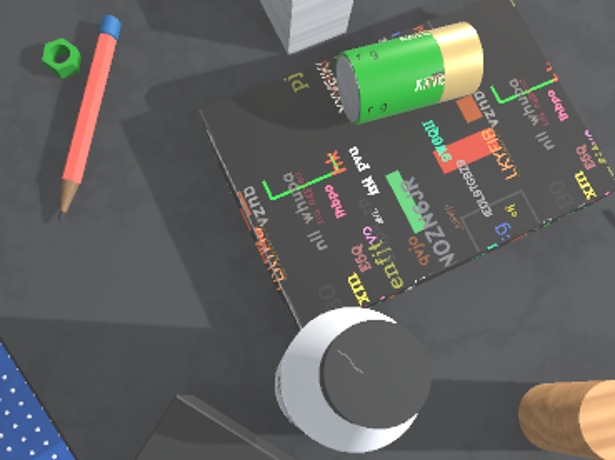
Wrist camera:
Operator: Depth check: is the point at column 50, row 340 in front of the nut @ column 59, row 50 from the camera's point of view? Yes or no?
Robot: Yes.
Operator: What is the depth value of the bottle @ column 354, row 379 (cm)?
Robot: That's 14.7 cm.
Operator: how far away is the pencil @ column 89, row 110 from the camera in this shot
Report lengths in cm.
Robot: The depth is 29.0 cm.
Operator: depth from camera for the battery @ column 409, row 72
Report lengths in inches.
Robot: I'd estimate 10.1 in.
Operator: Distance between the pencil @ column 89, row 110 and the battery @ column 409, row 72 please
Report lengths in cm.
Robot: I get 16.1 cm.
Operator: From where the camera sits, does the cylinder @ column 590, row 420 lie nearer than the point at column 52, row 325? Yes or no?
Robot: Yes.
